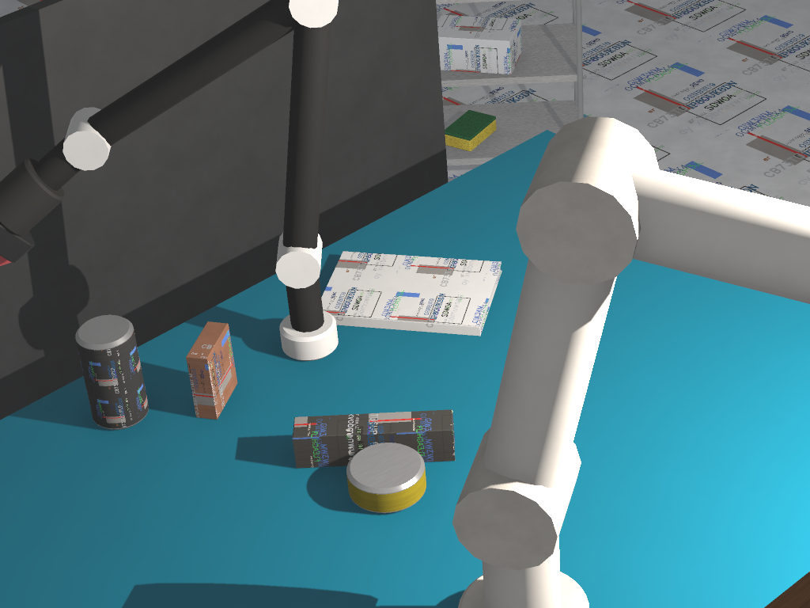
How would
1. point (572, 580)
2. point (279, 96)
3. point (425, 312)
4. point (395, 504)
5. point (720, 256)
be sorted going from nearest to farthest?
point (720, 256), point (572, 580), point (395, 504), point (425, 312), point (279, 96)

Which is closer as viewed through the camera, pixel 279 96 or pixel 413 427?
pixel 413 427

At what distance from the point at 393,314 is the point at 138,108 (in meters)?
0.412

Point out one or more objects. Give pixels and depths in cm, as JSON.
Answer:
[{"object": "can", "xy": [386, 477], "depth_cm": 193.5}, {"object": "box", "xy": [370, 430], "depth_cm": 198.8}]

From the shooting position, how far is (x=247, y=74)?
249.6cm

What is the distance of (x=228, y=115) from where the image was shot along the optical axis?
8.207 ft

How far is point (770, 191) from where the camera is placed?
367.2cm

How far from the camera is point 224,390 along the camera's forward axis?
2110 millimetres

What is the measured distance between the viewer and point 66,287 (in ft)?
7.962

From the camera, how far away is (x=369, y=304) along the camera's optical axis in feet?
7.365

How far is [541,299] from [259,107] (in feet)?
3.650

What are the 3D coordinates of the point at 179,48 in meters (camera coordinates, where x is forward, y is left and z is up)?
(2.399, 0.299, 0.339)

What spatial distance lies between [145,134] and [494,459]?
96.9cm

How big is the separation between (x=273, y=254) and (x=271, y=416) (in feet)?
1.997

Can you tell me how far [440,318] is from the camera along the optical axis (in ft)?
7.245

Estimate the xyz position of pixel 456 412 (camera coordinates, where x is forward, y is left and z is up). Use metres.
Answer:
(2.075, -0.059, -0.125)

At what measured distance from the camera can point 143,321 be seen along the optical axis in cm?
254.4

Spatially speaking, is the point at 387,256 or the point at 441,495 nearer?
the point at 441,495
